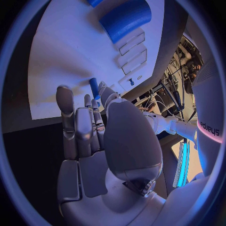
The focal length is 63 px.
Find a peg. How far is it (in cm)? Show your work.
Location: (94, 87)
Endpoints: (92, 78), (97, 99)
Size in the image = √((97 - 92)² + (99 - 78)²) = 22 px
Actual size ≈ 4.4 cm
Depth = focal length × actual size / size in the image = 63 × 4.4 / 22 = 12.6 cm
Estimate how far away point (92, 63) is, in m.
0.105
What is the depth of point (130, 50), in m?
0.099
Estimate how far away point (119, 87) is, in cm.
25.2
